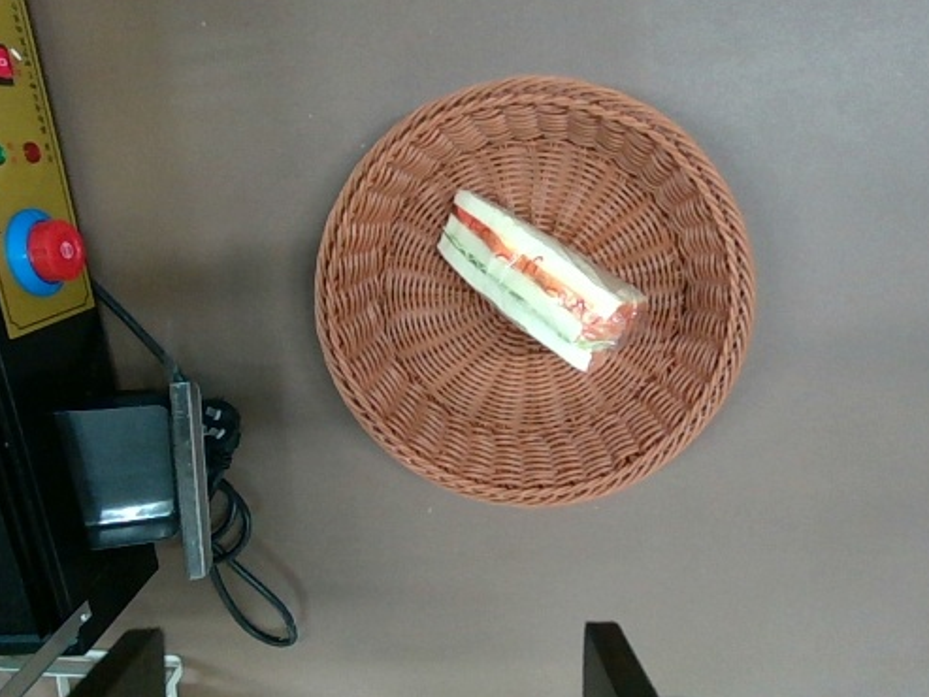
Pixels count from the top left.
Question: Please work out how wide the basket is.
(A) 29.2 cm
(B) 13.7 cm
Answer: A

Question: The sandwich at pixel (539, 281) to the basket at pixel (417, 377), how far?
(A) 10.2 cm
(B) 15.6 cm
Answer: B

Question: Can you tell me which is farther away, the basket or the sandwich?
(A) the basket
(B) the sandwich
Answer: A

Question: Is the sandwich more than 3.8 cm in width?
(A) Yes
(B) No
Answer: A

